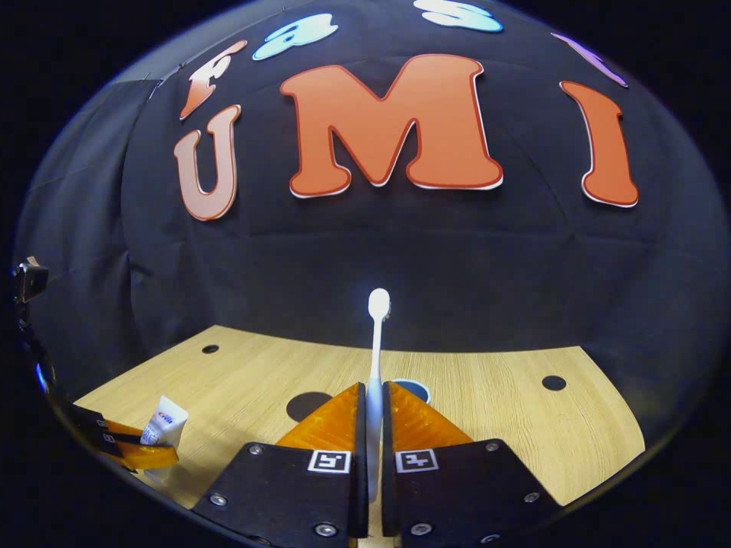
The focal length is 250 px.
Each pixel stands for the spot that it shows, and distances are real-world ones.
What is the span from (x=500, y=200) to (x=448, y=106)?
0.632 ft

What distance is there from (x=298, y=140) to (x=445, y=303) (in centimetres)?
44.2

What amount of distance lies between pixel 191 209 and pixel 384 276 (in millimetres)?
560

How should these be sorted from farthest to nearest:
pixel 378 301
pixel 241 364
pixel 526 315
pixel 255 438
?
pixel 241 364 → pixel 526 315 → pixel 255 438 → pixel 378 301

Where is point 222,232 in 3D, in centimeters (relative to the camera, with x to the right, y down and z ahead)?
(-35.3, -11.9, 52.3)

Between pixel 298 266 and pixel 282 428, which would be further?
pixel 298 266

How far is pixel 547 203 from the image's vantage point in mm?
304

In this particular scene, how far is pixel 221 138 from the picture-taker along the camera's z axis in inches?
15.90

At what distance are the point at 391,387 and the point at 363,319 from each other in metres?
0.39

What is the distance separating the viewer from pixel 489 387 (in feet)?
1.18

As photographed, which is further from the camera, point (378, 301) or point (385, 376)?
point (385, 376)

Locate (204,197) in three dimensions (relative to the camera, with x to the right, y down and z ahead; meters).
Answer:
(-0.408, -0.223, 0.493)

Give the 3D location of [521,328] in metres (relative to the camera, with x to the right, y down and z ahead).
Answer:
(0.314, 0.123, 0.409)

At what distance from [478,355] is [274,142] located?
2.143ft

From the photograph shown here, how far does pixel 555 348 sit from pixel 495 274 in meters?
0.28

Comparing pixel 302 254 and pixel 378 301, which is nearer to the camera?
pixel 378 301

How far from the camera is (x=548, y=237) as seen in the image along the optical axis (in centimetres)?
32.7

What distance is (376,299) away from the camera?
7.38 inches

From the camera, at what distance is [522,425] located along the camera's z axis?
9.64 inches

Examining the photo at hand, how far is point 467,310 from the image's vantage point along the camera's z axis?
43.2cm

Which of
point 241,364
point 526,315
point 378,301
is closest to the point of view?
point 378,301

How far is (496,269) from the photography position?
1.256ft

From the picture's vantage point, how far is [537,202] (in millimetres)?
310
